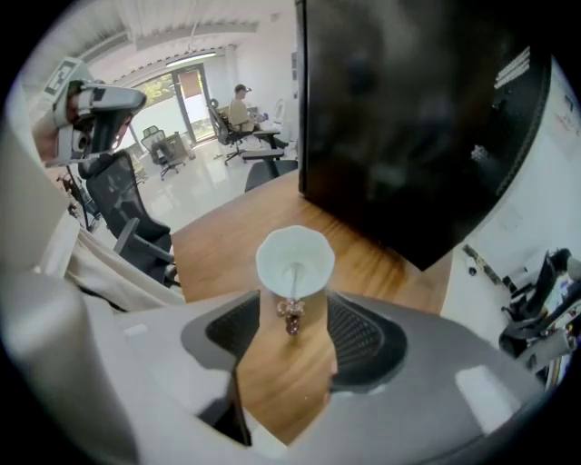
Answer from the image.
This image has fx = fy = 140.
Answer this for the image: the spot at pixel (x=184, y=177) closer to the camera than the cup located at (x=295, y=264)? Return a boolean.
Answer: false
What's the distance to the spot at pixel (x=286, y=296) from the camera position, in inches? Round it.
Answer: 6
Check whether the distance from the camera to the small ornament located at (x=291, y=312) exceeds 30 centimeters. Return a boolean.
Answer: false
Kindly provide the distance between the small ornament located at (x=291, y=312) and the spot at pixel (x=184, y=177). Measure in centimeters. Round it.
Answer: 332
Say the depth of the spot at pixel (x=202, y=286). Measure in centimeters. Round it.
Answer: 23
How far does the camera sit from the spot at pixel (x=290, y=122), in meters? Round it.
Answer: 2.29
